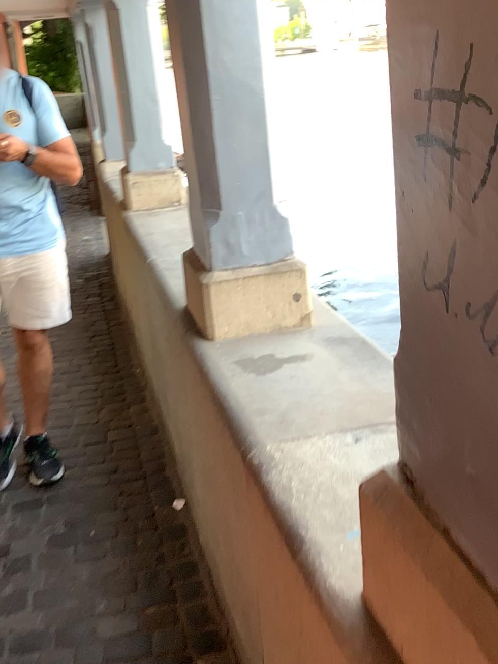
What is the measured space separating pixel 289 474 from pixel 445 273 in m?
0.73

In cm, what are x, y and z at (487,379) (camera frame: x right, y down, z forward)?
(21, 4, 74)

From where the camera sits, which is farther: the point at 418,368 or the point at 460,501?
the point at 418,368

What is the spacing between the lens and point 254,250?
6.80ft

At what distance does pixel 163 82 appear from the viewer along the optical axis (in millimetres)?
3612

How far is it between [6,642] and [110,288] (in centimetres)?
238

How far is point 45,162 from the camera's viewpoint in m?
2.64

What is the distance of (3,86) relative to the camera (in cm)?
256

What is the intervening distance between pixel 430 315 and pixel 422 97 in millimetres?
222

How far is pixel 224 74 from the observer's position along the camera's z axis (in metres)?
1.92

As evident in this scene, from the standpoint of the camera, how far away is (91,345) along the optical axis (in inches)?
164

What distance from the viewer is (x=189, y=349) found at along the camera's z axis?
2.10m

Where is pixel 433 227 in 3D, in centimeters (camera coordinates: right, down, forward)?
(18, -10, 80)

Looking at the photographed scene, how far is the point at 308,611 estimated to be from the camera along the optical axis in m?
1.21

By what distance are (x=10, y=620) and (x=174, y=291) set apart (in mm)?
1068

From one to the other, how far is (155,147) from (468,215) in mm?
3222

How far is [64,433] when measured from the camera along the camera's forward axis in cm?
326

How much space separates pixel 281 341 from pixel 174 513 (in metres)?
0.86

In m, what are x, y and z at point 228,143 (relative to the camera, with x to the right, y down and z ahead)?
(-0.05, -0.46, 1.98)
